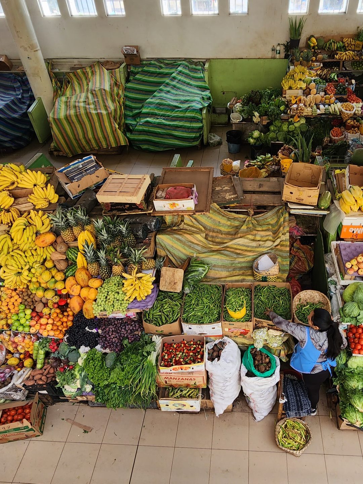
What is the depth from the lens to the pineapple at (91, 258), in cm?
386.1
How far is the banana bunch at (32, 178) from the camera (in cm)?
424.2
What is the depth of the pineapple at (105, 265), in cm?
386.1
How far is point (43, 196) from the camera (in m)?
4.18
